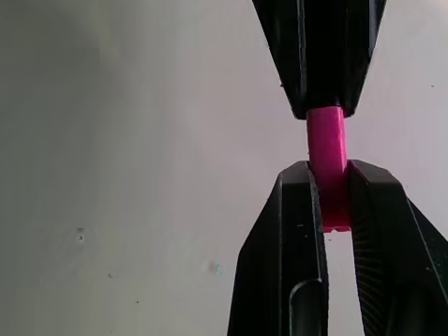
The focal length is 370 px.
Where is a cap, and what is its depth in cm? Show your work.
Pixel: (327, 154)
Edges: (324, 107), (333, 229)
Size in the image = √((333 − 324)² + (229 − 107)²) = 122 px
True size ≈ 3.1 cm
Depth = focal length × true size / size in the image = 370 × 3.1 / 122 = 9.4 cm
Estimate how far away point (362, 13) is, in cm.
8.3
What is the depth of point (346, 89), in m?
0.09
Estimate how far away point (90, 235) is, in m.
0.15
